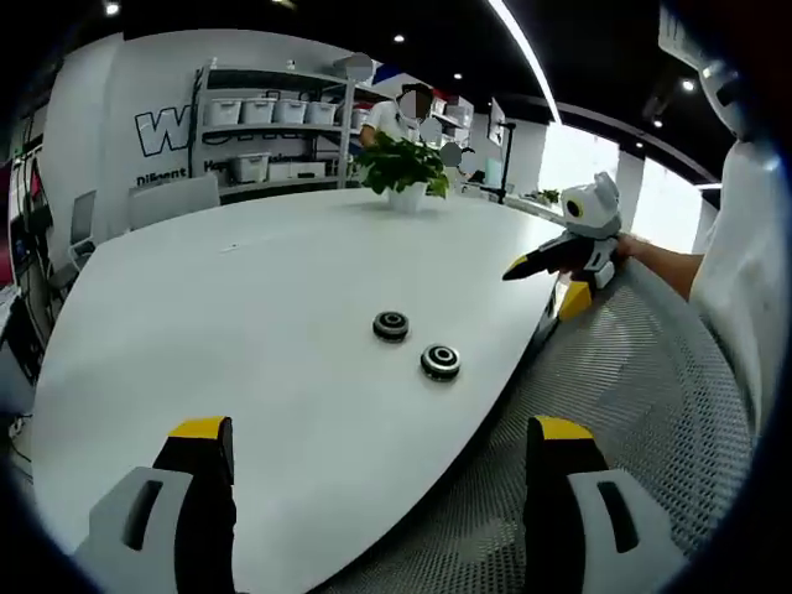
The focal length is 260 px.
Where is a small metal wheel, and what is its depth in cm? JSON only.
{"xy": [438, 359], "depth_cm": 26.5}
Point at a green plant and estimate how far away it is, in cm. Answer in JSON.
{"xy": [400, 163], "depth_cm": 83.8}
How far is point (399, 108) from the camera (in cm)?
142.5
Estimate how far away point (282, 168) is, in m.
2.228
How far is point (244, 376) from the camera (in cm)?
23.1
